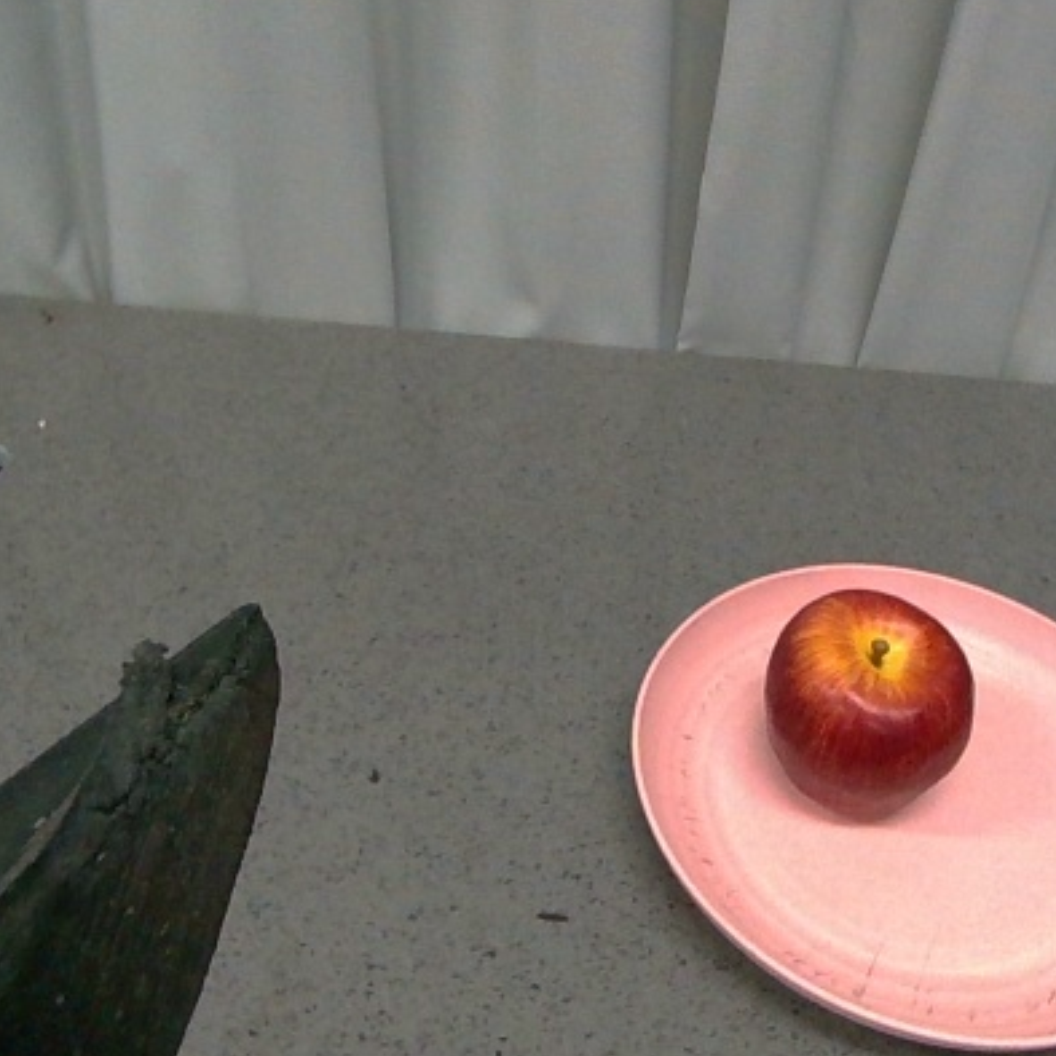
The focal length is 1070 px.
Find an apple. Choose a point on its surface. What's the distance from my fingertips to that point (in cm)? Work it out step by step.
Where the fingertips would meet: at (722, 645), depth ≈ 10.2 cm
Apple: at (869, 682), depth ≈ 39.4 cm
Forward = object depth - fingertip depth = 39.4 - 10.2 = 29.2 cm
Right of the fingertips ≈ 8.4 cm
Down from the fingertips ≈ 6.7 cm
Total distance = √(forward² + right² + down²) = √(29.2² + 8.4² + 6.7²) = 31.1 cm
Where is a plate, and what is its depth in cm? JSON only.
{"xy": [1035, 901], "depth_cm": 39.6}
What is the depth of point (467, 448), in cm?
64.0
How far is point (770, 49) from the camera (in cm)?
63.4
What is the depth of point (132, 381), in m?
0.685
